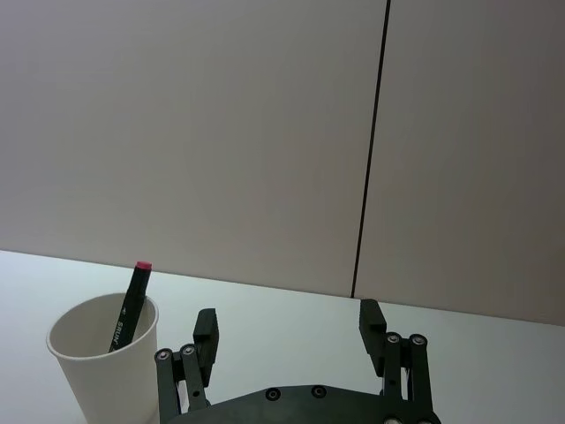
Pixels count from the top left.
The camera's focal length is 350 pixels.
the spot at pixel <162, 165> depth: 58.1cm
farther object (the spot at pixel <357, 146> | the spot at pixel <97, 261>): the spot at pixel <97, 261>
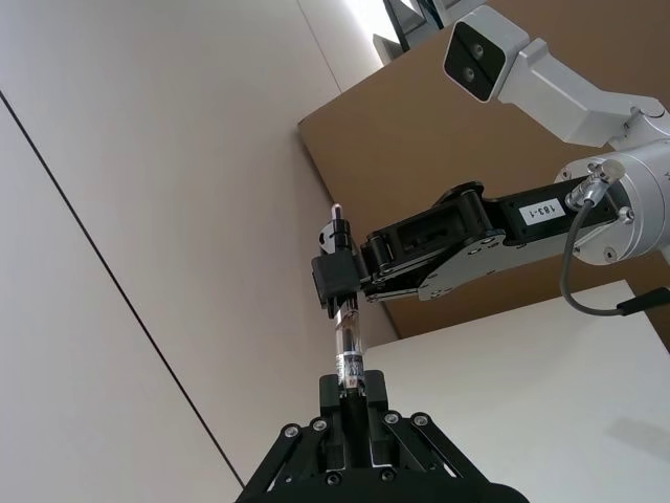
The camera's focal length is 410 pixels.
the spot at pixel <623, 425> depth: 48.0cm
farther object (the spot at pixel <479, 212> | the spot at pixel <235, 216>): the spot at pixel <235, 216>
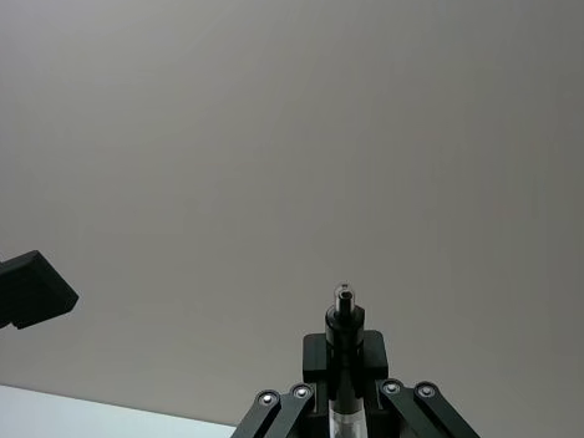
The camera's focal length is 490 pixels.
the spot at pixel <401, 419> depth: 14.1cm
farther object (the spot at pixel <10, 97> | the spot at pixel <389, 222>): the spot at pixel <10, 97>
